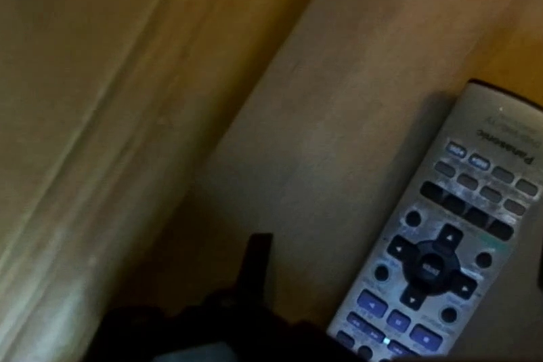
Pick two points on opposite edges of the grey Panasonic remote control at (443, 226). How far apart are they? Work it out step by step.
Physical span ≈ 4.8 cm
Opposite edges: (399, 201), (504, 262)
Apparent span = √((504 − 399)² + (262 − 201)²) = 121 px
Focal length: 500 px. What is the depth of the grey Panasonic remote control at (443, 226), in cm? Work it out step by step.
Distance = focal length × physical span / apparent span = 500 × 4.8 / 121 = 19.8 cm
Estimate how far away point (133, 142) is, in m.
0.092
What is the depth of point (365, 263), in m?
0.213
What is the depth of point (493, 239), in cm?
20.0
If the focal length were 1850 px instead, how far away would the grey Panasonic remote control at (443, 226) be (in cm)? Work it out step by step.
Distance = focal length × physical span / apparent span = 1850 × 4.8 / 121 = 73.4 cm
